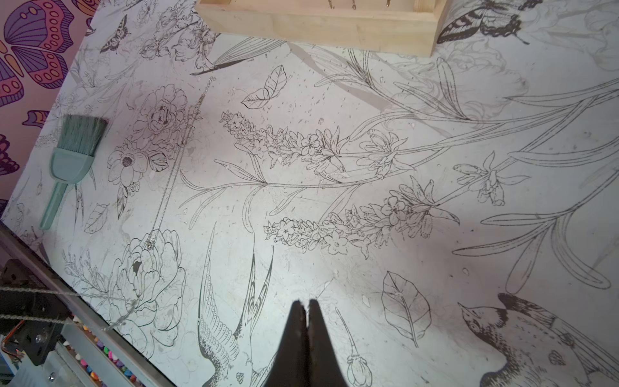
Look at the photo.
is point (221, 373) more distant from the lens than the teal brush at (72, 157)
No.

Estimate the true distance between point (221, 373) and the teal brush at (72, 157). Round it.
42 cm.

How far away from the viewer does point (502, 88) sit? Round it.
18 cm.

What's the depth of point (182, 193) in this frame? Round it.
28 cm.

